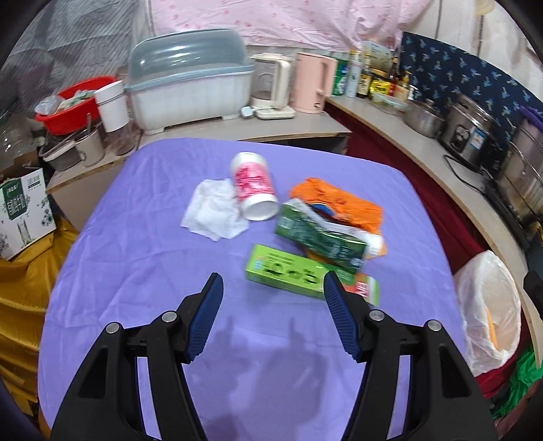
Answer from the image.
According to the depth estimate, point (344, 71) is 70.8 cm from the camera.
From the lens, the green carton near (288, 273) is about 23.0 cm away.
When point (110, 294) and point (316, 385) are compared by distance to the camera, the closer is point (316, 385).
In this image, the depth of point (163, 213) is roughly 29.8 cm.
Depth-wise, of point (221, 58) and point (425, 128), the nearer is point (221, 58).
